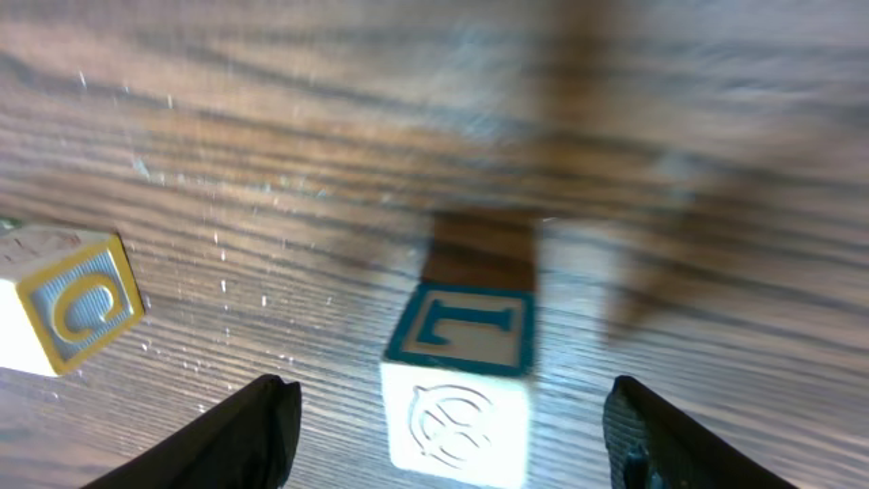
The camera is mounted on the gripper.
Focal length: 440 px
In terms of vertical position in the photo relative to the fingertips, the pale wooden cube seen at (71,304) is further up.
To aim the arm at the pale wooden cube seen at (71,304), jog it 9.5 cm left and 0.7 cm up.
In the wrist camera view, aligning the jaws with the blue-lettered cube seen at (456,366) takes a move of 0.5 cm right and 1.6 cm up.
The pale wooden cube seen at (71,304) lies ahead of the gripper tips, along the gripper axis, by 2.5 cm.
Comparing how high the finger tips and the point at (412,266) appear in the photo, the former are lower.
